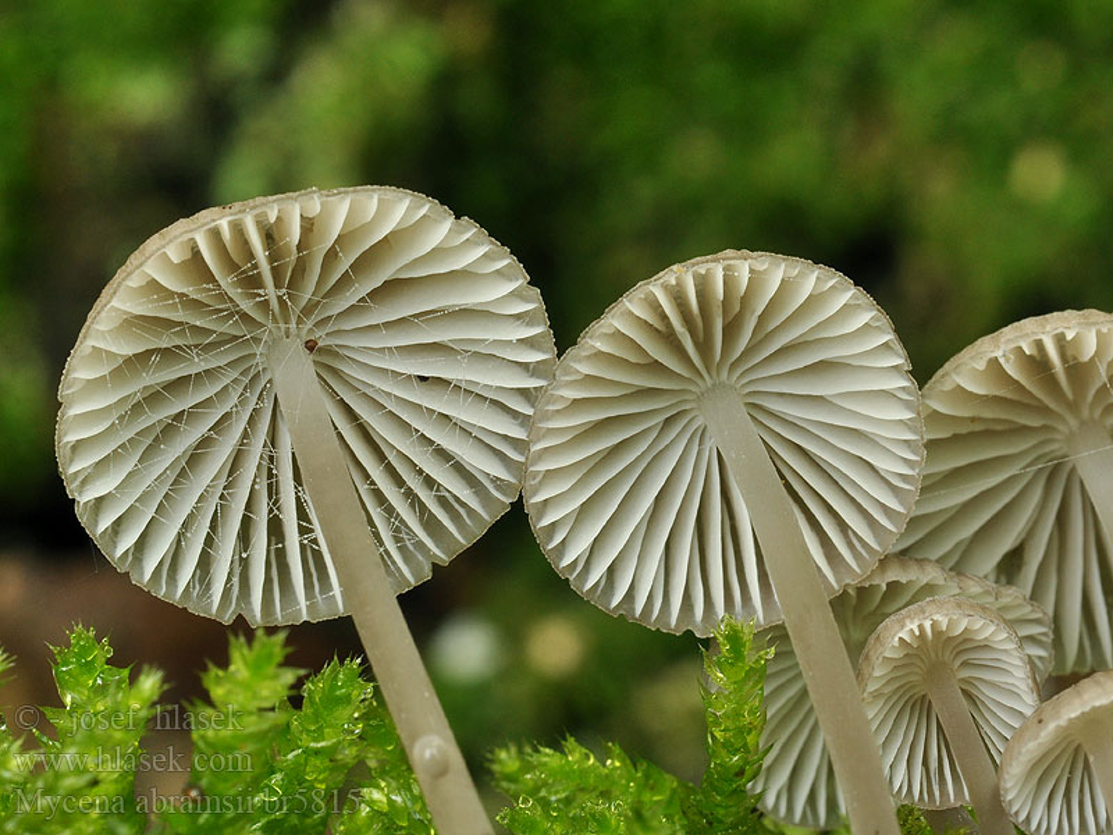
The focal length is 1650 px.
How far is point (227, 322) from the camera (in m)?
0.076
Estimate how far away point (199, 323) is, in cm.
7.5
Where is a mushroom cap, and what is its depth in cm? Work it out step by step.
Location: (377, 370)
Edges: (68, 491), (536, 295)
Apparent size = √((536 - 68)² + (491 - 295)²) = 507 px
True size ≈ 2.4 cm
Distance from the camera = focal length · true size / apparent size = 1650 · 2.4 / 507 = 7.8 cm
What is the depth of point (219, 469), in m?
0.080
